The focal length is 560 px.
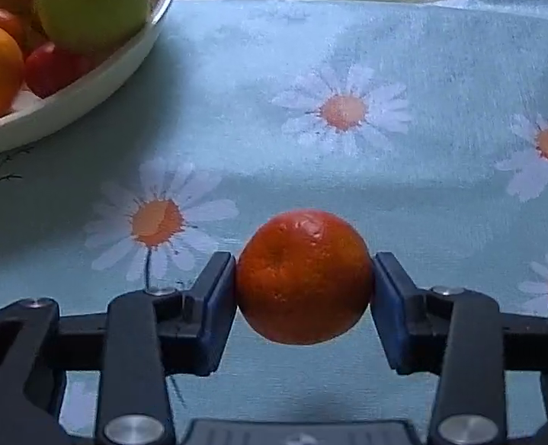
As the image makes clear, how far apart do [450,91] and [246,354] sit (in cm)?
15.4

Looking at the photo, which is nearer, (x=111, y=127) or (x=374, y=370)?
(x=374, y=370)

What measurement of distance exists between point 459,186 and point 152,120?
0.142 m

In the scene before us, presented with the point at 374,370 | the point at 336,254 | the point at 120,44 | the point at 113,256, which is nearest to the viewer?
the point at 336,254

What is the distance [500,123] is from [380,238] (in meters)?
0.083

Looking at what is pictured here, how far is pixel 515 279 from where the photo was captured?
196 millimetres

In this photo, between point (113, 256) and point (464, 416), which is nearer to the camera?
point (464, 416)

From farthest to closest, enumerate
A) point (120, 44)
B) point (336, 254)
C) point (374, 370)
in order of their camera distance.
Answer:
point (120, 44) → point (374, 370) → point (336, 254)

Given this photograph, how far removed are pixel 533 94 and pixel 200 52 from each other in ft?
0.558

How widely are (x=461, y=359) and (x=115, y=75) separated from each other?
0.210 metres

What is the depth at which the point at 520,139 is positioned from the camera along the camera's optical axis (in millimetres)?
233

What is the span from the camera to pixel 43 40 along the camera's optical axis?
0.275m

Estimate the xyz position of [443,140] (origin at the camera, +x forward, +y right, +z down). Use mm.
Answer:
(236, 73, -34)

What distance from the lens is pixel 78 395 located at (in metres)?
0.185

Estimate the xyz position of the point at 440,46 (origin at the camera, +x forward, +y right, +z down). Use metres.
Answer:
(0.272, 0.086, -0.089)

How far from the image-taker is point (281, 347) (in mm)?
191

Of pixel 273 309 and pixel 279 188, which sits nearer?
pixel 273 309

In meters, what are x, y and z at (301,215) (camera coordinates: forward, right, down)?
(0.136, 0.007, -0.002)

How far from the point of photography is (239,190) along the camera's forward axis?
232 mm

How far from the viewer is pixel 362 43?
0.278 metres

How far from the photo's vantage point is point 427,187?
22.3cm

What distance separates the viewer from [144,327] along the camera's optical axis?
91 mm
